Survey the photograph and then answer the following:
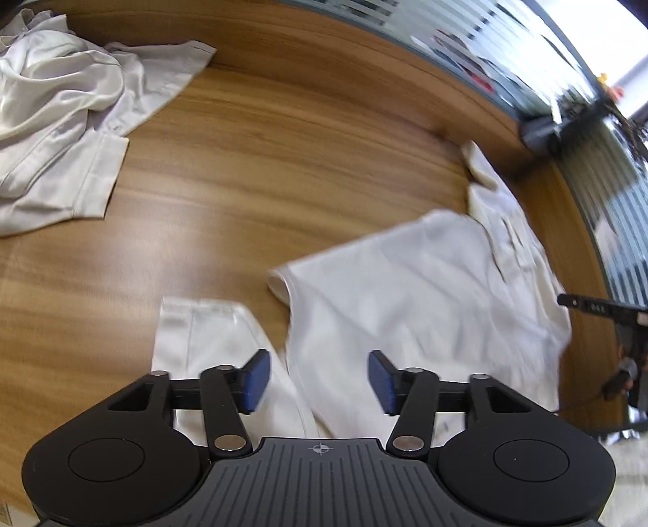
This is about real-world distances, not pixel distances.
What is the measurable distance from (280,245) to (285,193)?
2.62 inches

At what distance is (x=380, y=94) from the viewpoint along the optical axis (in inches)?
17.38

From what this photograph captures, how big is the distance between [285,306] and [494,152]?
568mm

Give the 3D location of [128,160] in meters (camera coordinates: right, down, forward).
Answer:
(-0.209, -0.128, 0.260)

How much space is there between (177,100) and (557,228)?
728mm

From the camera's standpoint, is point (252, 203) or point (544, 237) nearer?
point (252, 203)

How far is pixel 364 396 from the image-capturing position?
254 millimetres

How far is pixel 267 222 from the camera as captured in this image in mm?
300

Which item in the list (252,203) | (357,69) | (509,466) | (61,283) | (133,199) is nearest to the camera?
(509,466)

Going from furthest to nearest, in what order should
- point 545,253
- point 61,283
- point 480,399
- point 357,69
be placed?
point 545,253, point 357,69, point 61,283, point 480,399

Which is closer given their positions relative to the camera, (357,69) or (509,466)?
(509,466)

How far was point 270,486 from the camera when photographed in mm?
47

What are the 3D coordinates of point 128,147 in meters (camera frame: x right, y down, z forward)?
(-0.217, -0.148, 0.266)

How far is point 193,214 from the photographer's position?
26.8 centimetres

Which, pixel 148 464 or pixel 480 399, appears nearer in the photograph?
pixel 148 464

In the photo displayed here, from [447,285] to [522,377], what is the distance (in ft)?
0.672

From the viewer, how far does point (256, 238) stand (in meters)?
0.288

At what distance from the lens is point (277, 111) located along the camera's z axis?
370 mm

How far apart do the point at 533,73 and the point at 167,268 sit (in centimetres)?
63.8

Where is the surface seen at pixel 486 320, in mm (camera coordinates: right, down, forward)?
(214, 54, 355)

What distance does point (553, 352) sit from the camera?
0.420 meters

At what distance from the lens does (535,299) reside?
0.443m

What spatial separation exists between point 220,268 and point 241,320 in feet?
0.175
